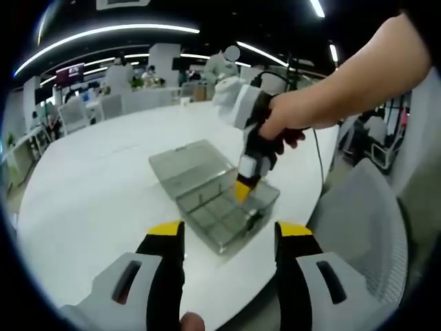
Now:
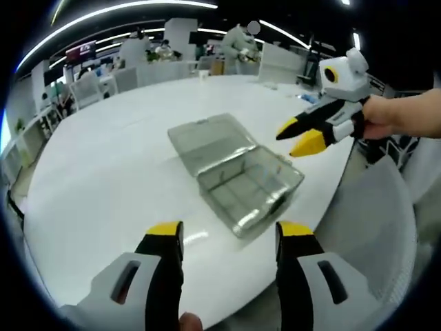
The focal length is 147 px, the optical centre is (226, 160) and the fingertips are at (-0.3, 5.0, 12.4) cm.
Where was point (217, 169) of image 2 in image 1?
[195, 191]
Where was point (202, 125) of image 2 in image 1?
[180, 152]
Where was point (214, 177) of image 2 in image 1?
[193, 200]
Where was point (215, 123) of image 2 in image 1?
[192, 150]
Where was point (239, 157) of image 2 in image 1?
[216, 179]
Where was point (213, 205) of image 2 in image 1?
[193, 226]
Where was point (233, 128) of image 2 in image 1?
[210, 154]
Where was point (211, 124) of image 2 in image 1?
[189, 151]
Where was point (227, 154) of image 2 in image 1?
[205, 178]
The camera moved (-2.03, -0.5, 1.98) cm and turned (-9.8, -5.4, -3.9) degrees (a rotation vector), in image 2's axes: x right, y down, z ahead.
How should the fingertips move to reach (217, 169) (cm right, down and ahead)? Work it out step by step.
In image 1: (195, 191)
Lens distortion: small
With the camera's turn undone = (195, 191) rotated by (9.8, 5.4, 3.9) degrees = (209, 164)
Disparity in x = 209 - 217 = -8 px, too small to triangulate
Depth: about 25.5 cm
Right of the camera = (x - centre x) * depth / focal length = (217 - 226) * 25.5 / 147 = -1.6 cm
Down from the camera = (y - centre y) * depth / focal length = (169 - 160) * 25.5 / 147 = 1.6 cm
Offset = (right, down, depth) - fingertips = (-1.6, 1.6, 25.5) - (-0.3, 5.0, 12.4) = (-1.3, -3.4, 13.1) cm
Would closing now pinch that exact spot? no
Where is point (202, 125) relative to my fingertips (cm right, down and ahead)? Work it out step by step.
In image 1: (180, 152)
Lens distortion: small
With the camera's turn undone = (180, 152) rotated by (9.8, 5.4, 3.9) degrees = (195, 124)
Disparity in x = 195 - 202 = -7 px, too small to triangulate
Depth: about 31.4 cm
Right of the camera: about -5.4 cm
Down from the camera: about -7.6 cm
Offset = (right, down, depth) - fingertips = (-5.4, -7.6, 31.4) - (-0.3, 5.0, 12.4) = (-5.1, -12.6, 19.0) cm
Would closing now pinch that exact spot? no
